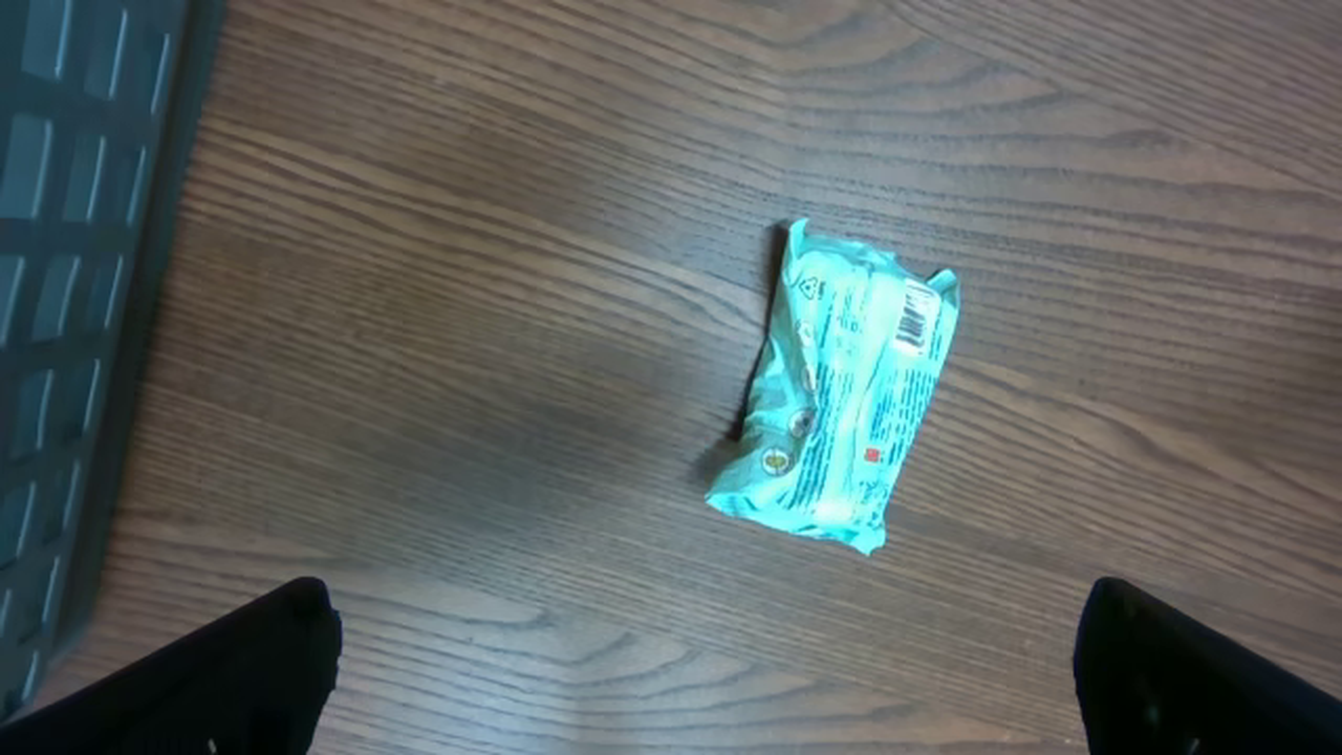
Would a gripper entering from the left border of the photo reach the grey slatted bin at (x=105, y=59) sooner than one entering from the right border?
Yes.
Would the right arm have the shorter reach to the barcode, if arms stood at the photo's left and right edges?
Yes.
